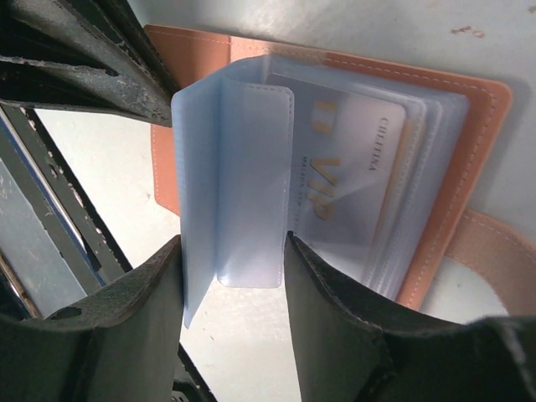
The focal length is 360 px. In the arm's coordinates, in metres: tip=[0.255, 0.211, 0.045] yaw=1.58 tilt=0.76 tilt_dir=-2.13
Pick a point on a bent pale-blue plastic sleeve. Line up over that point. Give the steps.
Bent pale-blue plastic sleeve: at (249, 176)
Where the gripper would land: (235, 241)
Offset right in the picture ≈ 0.004 m
Offset up in the picture ≈ 0.029 m
Picture right, in the arm's axes = (cos(yaw), sin(yaw)) = (cos(1.58), sin(1.58)) = (-0.009, 1.000)
Picture up, in the arm's axes = (-sin(yaw), cos(yaw)) = (-1.000, -0.009)
Move = offset right · picture right + offset up · picture up = 0.004 · (-0.009, 1.000) + 0.029 · (-1.000, -0.009) = (-0.029, 0.004) m
Goal = tip + move = (0.255, 0.211) + (-0.029, 0.004) = (0.226, 0.215) m
Distance to move = √((-0.029)² + 0.004²) = 0.029 m
Lined up to begin with (within 0.02 m)? 0.029 ≥ 0.02, so no
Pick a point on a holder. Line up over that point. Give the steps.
Holder: at (479, 126)
Where the gripper would land: (235, 241)
Offset right in the picture ≈ 0.069 m
Offset up in the picture ≈ 0.055 m
Picture right, in the arm's axes = (cos(yaw), sin(yaw)) = (cos(1.58), sin(1.58)) = (-0.009, 1.000)
Picture up, in the arm's axes = (-sin(yaw), cos(yaw)) = (-1.000, -0.009)
Move = offset right · picture right + offset up · picture up = 0.069 · (-0.009, 1.000) + 0.055 · (-1.000, -0.009) = (-0.056, 0.069) m
Goal = tip + move = (0.255, 0.211) + (-0.056, 0.069) = (0.199, 0.280) m
Distance to move = √((-0.056)² + 0.069²) = 0.089 m
Lined up to begin with (within 0.02 m)? 0.089 ≥ 0.02, so no
